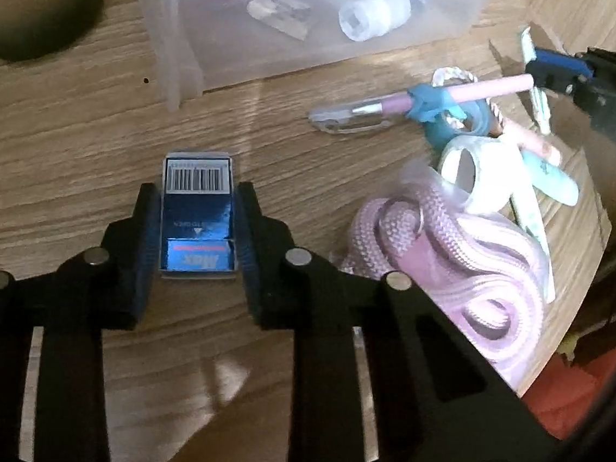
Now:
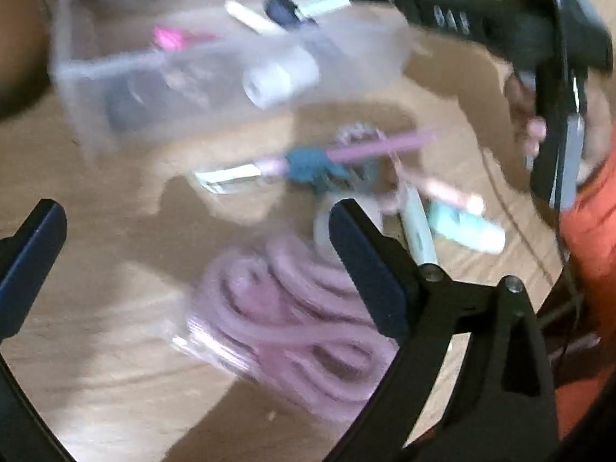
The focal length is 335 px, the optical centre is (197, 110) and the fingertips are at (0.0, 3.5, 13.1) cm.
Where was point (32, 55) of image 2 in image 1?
out of view
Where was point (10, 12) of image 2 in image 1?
out of view
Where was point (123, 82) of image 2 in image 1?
out of view
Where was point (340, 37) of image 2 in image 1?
out of view
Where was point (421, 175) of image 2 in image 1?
[514, 123]
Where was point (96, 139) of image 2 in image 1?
[182, 70]
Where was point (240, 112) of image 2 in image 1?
[339, 47]
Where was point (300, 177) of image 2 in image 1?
[421, 115]
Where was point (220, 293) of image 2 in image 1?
[378, 250]
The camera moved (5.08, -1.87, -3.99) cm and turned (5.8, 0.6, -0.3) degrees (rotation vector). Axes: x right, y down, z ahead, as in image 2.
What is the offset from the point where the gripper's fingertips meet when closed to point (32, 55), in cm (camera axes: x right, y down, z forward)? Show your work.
In image 1: out of view, so can't triangulate
Estimated depth ≈ 21.2 cm
Right of the camera ≈ -11.6 cm
Down from the camera ≈ -3.9 cm
From the fingertips = (right, down, depth) - fingertips = (-11.6, -3.9, 21.2) - (0.0, 3.5, 13.1) = (-11.6, -7.4, 8.1) cm
If I closed now, would that point be between the fingertips? no
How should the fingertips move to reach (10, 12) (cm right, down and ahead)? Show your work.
In image 1: out of view, so can't triangulate
Estimated depth ≈ 17.8 cm
Right of the camera ≈ -11.6 cm
Down from the camera ≈ -6.1 cm
From the fingertips = (right, down, depth) - fingertips = (-11.6, -6.1, 17.8) - (0.0, 3.5, 13.1) = (-11.6, -9.6, 4.7) cm
If I closed now, would that point be between the fingertips? no
